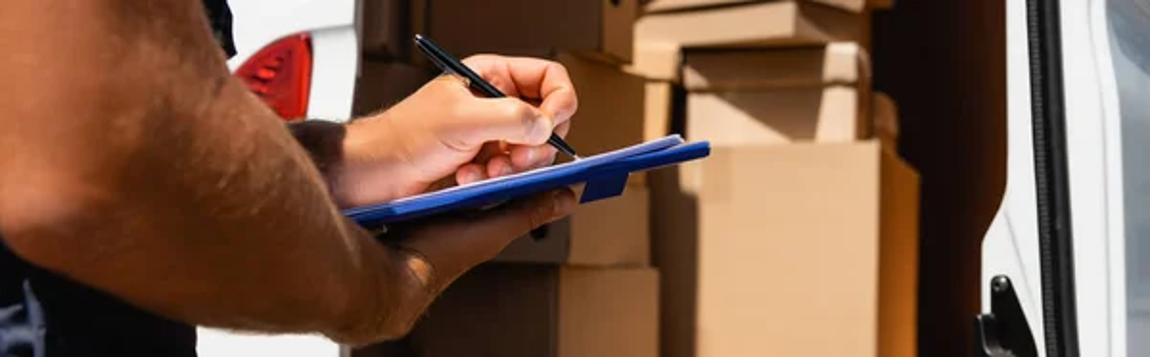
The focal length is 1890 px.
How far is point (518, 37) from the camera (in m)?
2.133
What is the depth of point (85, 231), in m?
1.054
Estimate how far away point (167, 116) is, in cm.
106.1
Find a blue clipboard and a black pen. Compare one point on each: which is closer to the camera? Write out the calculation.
Blue clipboard: pixel (539, 181), depth ≈ 130.9 cm
Black pen: pixel (476, 81), depth ≈ 144.6 cm
Comparison: 130.9 < 144.6
Closer: blue clipboard
